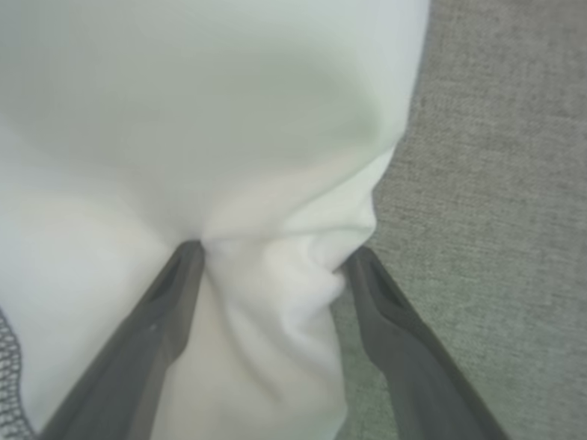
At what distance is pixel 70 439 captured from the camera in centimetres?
5.2

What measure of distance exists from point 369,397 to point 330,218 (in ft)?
0.18

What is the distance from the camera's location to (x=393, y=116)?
0.10 meters

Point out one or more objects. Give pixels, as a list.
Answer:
- garment (118, 101)

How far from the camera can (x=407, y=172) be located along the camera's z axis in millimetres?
104

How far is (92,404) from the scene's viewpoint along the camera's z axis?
0.189 ft

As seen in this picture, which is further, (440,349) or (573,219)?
(573,219)

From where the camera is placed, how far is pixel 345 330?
107 mm

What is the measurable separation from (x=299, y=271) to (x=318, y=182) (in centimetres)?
2.5

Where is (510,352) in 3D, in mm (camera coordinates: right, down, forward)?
(59, 36, 104)

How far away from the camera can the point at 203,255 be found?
0.10 meters

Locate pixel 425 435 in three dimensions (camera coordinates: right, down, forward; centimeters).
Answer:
(2.3, 3.8, 6.7)

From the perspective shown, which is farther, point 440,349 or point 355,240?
point 355,240

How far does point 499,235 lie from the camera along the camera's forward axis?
0.10 meters

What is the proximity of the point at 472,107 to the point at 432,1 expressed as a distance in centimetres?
3.2

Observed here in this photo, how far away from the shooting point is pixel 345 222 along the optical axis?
0.324 feet

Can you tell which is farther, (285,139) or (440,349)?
(285,139)
